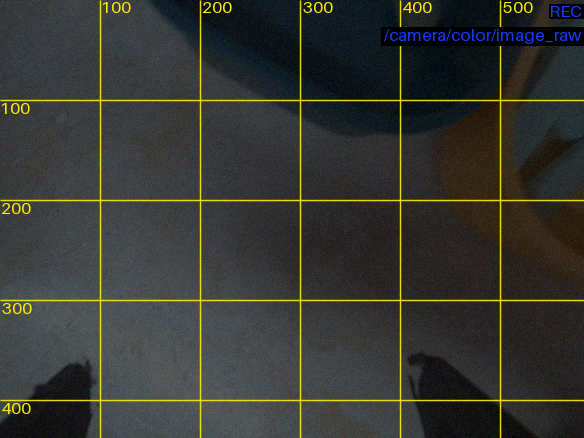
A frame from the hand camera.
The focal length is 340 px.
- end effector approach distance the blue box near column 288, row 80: 7 cm
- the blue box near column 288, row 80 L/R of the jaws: right
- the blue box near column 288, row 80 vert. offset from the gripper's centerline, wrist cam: up 7 cm
